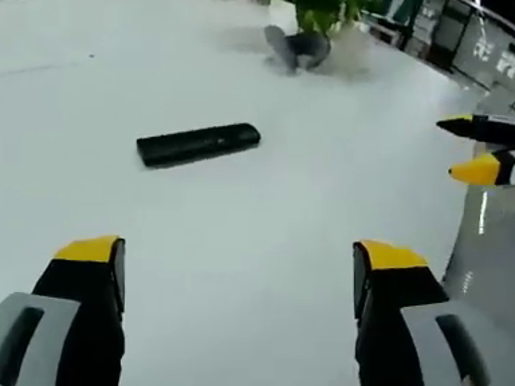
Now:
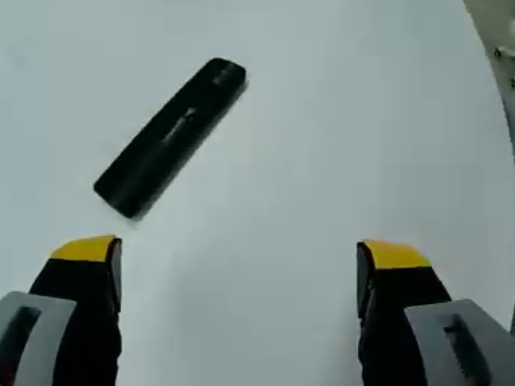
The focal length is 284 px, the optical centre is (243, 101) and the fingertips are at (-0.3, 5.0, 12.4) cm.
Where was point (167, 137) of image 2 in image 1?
[196, 143]
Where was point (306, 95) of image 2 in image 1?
[291, 170]
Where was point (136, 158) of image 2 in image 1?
[173, 142]
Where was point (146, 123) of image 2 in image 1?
[189, 130]
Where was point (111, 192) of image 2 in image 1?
[147, 148]
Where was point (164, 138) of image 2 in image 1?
[195, 143]
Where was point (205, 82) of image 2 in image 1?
[235, 132]
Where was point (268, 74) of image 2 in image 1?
[276, 150]
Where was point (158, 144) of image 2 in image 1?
[189, 143]
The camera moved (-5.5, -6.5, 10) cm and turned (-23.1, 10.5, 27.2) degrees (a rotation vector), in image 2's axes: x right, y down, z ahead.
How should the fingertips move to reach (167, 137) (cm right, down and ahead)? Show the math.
In image 1: (196, 143)
Lens distortion: small
Without the rotation = (196, 143) rotated by (23.1, -10.5, -27.2) degrees = (139, 61)
Disparity in y = 61 - 137 = -76 px
Pixels from centre = 61 - 101 = -40 px
Depth = (focal length · move down - pixels from centre · move ahead) / disparity = (284 · (-6.5) - (-40) · 10) / (-76) = (-1846 - (-400)) / (-76) = -1446 / (-76) = 19.0 cm
Right of the camera = (x - centre x) · depth / focal length = (167 - 243) · 19.0 / 284 = -5.1 cm
Down from the camera = (y - centre y) · depth / focal length = (137 - 101) · 19.0 / 284 = 2.4 cm
Offset = (right, down, depth) - fingertips = (-5.1, 2.4, 19.0) - (-0.3, 5.0, 12.4) = (-4.8, -2.6, 6.6) cm
Is that point where the fingertips would close? no
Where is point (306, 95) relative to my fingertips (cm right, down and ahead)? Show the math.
In image 1: (291, 170)
Lens distortion: small
Without the rotation = (291, 170) rotated by (23.1, -10.5, -27.2) degrees = (238, 41)
Disparity in x = 238 - 306 = -68 px
Pixels from centre = 238 - 243 = -5 px
Depth = (focal length · move right - pixels from centre · move ahead) / disparity = (284 · (-5.5) - (-5) · 10) / (-68) = (-1562 - (-50)) / (-68) = -1512 / (-68) = 22.2 cm
Right of the camera = (x - centre x) · depth / focal length = (306 - 243) · 22.2 / 284 = 4.9 cm
Down from the camera = (y - centre y) · depth / focal length = (95 - 101) · 22.2 / 284 = -0.5 cm
Offset = (right, down, depth) - fingertips = (4.9, -0.5, 22.2) - (-0.3, 5.0, 12.4) = (5.2, -5.5, 9.8) cm
Is that point where the fingertips would close? no
